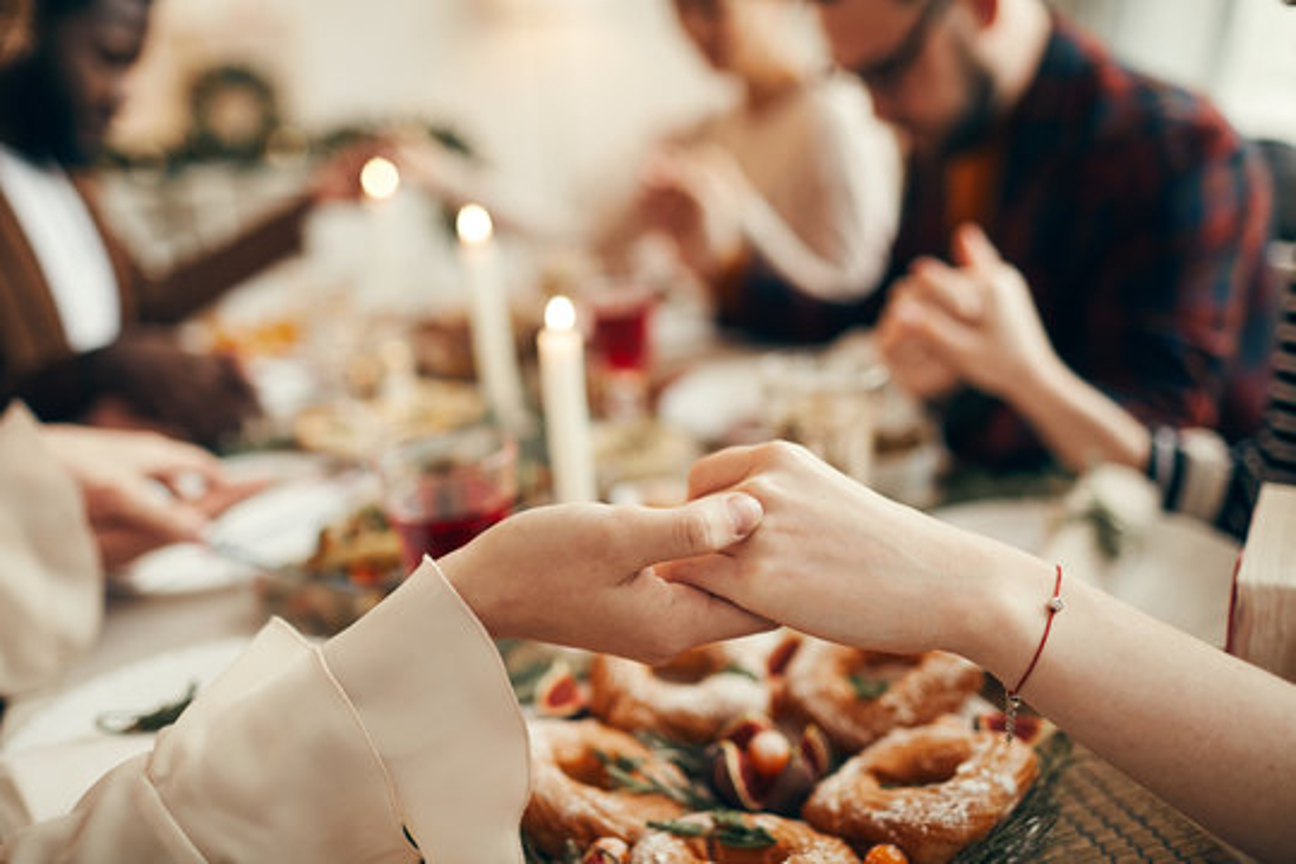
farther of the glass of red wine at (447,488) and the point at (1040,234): The point at (1040,234).
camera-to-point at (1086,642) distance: 22 inches.
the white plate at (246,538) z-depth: 32 inches.
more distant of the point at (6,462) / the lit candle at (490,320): The lit candle at (490,320).
